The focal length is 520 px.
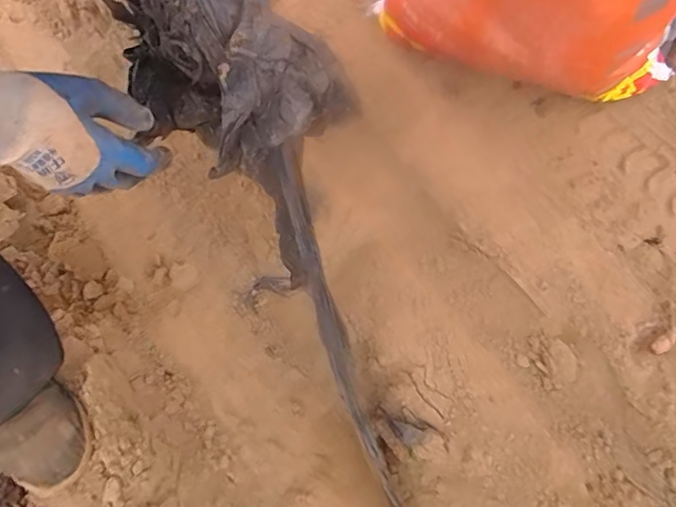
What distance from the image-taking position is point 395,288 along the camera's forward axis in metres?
0.71

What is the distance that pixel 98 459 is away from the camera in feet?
1.96

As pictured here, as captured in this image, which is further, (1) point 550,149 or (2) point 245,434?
(1) point 550,149

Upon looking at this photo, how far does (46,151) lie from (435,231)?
534mm

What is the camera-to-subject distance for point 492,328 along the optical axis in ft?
2.43

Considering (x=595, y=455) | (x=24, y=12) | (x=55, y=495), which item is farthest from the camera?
(x=24, y=12)

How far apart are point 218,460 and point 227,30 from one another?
541mm

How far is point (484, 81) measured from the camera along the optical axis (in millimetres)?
921

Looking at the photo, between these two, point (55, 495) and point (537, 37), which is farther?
point (537, 37)

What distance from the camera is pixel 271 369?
29.88 inches

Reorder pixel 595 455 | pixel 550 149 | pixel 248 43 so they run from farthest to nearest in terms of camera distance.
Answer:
pixel 550 149, pixel 595 455, pixel 248 43

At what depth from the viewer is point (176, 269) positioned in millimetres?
822

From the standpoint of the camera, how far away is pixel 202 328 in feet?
2.56

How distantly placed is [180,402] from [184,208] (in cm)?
30.2

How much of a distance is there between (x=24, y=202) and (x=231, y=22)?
57.9 centimetres

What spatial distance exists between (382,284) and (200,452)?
32.5cm

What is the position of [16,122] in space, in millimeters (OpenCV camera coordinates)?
(-227, -93, 357)

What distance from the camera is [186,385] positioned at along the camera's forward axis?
74.3cm

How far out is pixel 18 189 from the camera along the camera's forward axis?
0.82 meters

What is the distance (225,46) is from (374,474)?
56.1cm

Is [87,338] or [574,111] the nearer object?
[87,338]

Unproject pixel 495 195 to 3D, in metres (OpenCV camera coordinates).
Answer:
(0.237, -0.090, 0.790)

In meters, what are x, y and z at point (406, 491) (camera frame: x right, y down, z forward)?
(0.086, 0.300, 0.691)
